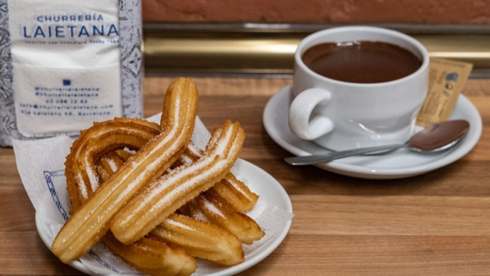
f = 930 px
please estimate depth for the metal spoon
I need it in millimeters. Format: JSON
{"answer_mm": 670}
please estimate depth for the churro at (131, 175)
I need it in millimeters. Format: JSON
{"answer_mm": 567}
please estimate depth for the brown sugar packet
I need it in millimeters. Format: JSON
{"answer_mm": 732}
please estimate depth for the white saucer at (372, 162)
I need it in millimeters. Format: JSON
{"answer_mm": 659}
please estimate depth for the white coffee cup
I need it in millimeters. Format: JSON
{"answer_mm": 643}
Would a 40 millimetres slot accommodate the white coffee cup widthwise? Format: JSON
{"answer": false}
